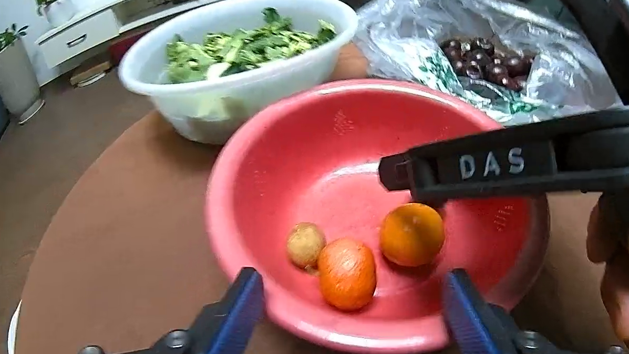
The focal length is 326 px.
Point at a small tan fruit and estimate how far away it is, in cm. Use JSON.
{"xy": [305, 244], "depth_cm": 21.1}
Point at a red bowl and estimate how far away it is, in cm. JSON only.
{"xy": [278, 147], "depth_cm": 24.4}
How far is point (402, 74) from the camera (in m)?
0.285
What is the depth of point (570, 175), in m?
0.082
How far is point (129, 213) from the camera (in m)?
0.255
